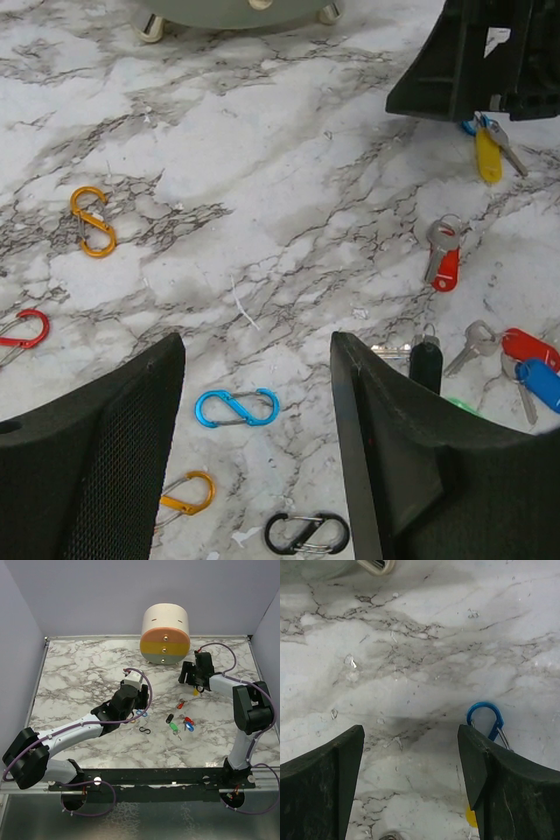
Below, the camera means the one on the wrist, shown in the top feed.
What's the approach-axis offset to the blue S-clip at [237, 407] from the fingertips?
About 4.2 cm along the axis.
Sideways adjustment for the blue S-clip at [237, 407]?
Roughly 1.8 cm to the left for the blue S-clip at [237, 407].
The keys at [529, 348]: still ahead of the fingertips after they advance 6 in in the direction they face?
no
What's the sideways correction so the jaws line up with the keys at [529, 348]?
My estimate is 18.9 cm to the right.
